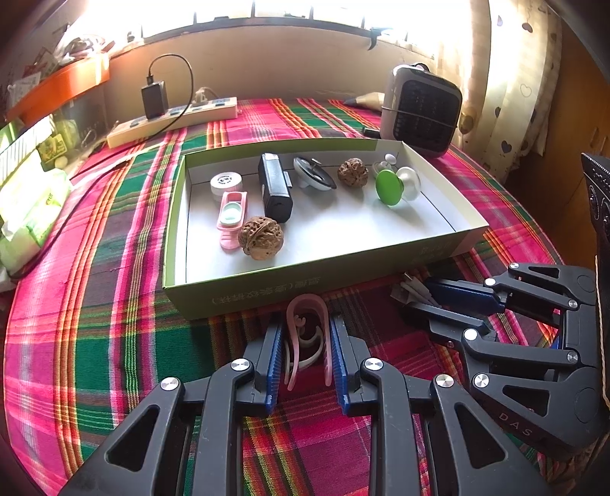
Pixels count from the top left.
- Roughly where is the power strip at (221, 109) relative to the camera, in millimetres? Use x right, y down, z forward for the axes and give x, y, z.
= [-139, -250, 316]
- Provide the 3D position vector of the walnut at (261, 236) in the camera's frame, axes x right, y down, z forward, in millimetres.
= [-26, -14, 139]
